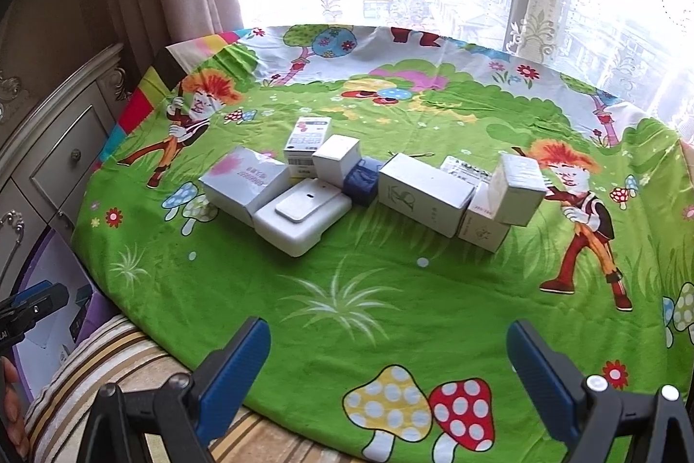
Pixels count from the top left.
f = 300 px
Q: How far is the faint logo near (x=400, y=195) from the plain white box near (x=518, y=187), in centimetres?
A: 11.0 centimetres
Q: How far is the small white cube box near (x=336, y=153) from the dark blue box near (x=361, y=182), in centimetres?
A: 3.7 centimetres
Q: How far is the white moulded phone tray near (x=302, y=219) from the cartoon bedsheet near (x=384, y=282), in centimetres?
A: 9.0 centimetres
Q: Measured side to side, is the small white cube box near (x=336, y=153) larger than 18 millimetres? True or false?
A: True
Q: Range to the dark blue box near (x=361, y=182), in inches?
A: 11.2 inches
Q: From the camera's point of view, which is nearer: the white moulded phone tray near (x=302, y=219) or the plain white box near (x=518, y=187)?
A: The plain white box
